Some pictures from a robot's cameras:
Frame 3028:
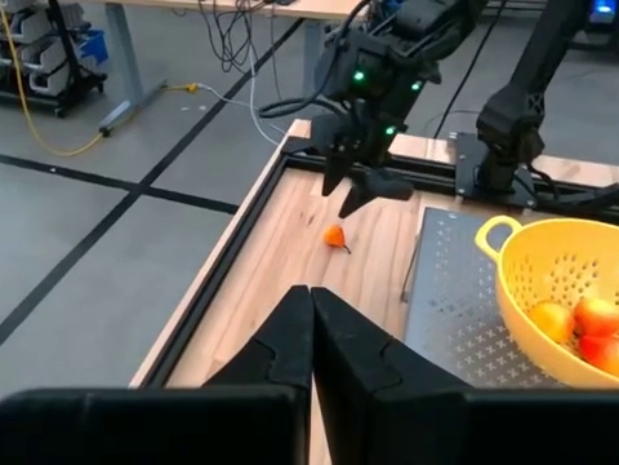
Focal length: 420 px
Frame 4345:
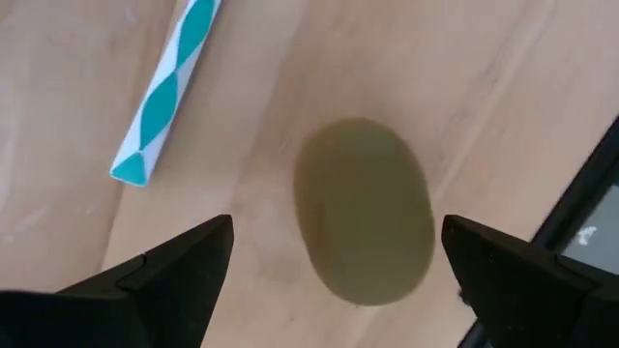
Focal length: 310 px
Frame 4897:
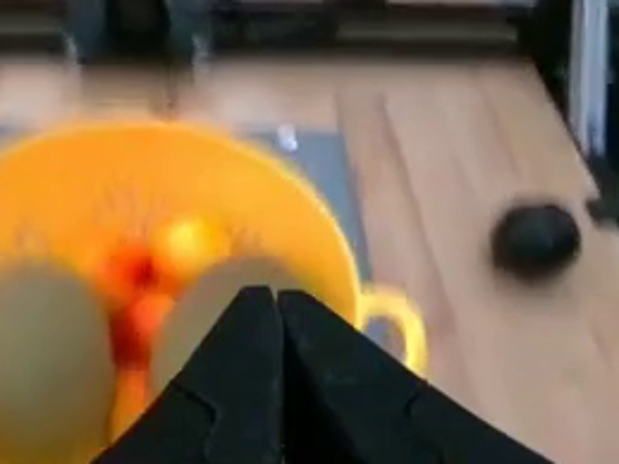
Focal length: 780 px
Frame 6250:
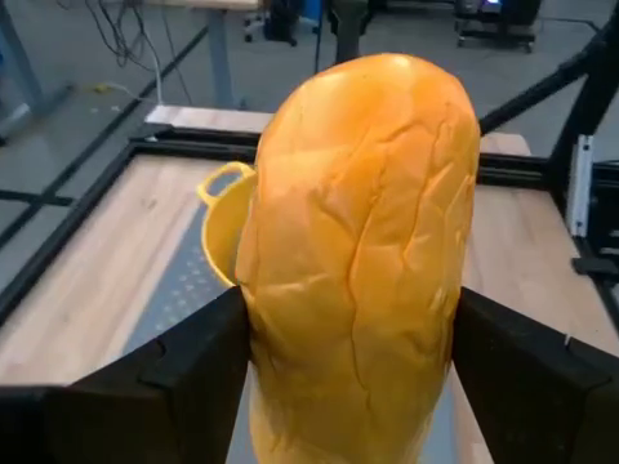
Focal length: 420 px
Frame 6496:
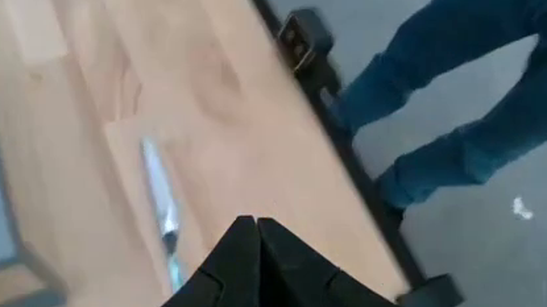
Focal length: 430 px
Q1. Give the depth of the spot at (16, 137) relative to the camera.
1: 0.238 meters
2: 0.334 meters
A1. 2

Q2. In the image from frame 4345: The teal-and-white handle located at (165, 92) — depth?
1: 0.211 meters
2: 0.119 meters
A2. 2

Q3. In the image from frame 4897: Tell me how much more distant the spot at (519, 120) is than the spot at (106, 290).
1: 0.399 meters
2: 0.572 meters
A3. 1

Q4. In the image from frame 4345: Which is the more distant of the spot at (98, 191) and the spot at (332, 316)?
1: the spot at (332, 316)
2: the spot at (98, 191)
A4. 1

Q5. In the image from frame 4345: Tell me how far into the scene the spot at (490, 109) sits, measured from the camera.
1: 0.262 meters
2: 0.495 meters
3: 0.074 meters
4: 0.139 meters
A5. 4

